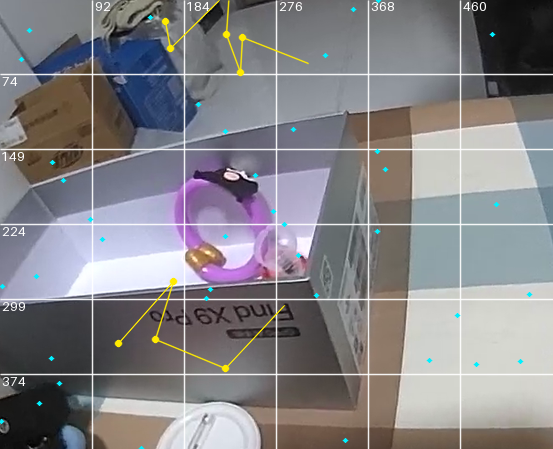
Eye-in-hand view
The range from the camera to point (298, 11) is 2.1 meters.
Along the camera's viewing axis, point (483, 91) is 1.2 meters out.
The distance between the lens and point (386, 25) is 1.7 meters.
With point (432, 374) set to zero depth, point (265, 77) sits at 1.5 meters.
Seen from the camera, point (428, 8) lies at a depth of 1.7 meters.
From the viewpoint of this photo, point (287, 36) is 1.9 meters away.
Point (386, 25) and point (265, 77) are 0.5 meters apart.
